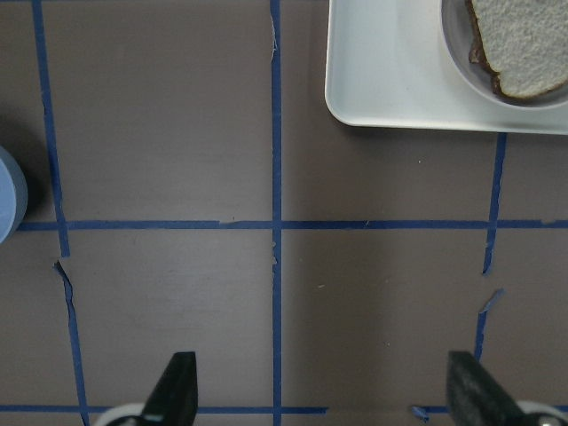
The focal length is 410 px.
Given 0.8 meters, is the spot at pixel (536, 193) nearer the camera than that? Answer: yes
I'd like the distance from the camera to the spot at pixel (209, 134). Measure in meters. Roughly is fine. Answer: 0.44 meters
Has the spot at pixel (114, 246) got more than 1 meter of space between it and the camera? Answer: no
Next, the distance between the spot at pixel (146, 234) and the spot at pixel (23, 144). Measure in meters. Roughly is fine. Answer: 0.16 meters
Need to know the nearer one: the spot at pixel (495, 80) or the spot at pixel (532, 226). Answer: the spot at pixel (495, 80)
